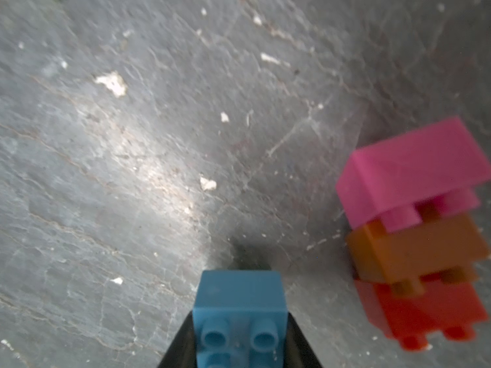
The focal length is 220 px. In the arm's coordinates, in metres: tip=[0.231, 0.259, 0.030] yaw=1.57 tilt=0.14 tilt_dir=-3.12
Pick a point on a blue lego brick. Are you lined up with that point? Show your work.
Blue lego brick: at (241, 310)
Spot straight below the gripper: (245, 321)
Error right in the picture ≈ -0.001 m
Error up in the picture ≈ 0.021 m
Picture right, in the arm's axes = (cos(yaw), sin(yaw)) = (cos(1.57), sin(1.57)) = (0.001, 1.000)
Picture up, in the arm's axes = (-sin(yaw), cos(yaw)) = (-1.000, 0.001)
Move = error right · picture right + error up · picture up = -0.001 · (0.001, 1.000) + 0.021 · (-1.000, 0.001) = (-0.021, -0.001) m
Goal = tip + move = (0.231, 0.259) + (-0.021, -0.001) = (0.210, 0.258) m
Distance to move = √((-0.021)² + (-0.001)²) = 0.021 m
Lined up (within 0.02 m)? 0.021 ≥ 0.02, so no
